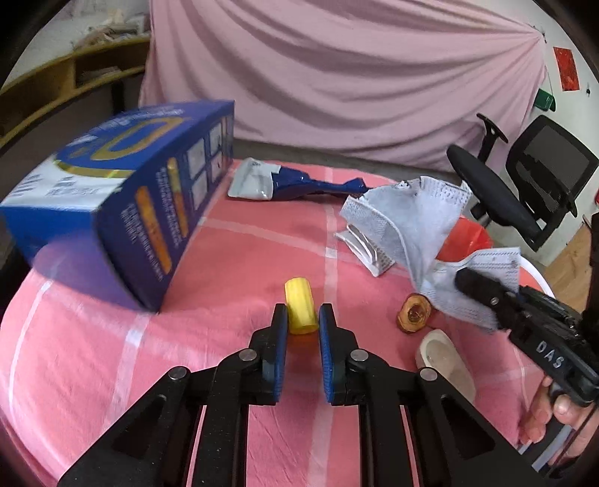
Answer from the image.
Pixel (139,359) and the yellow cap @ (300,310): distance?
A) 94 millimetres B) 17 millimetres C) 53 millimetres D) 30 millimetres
A
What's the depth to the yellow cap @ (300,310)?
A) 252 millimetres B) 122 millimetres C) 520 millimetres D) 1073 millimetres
B
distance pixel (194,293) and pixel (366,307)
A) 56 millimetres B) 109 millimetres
B
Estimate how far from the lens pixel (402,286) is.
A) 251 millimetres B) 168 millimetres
B
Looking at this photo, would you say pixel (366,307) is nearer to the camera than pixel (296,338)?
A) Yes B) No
B
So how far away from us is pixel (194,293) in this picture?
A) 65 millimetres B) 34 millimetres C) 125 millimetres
C
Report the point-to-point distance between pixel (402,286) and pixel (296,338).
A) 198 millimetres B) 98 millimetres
B
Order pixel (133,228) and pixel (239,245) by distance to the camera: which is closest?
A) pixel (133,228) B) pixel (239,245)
A
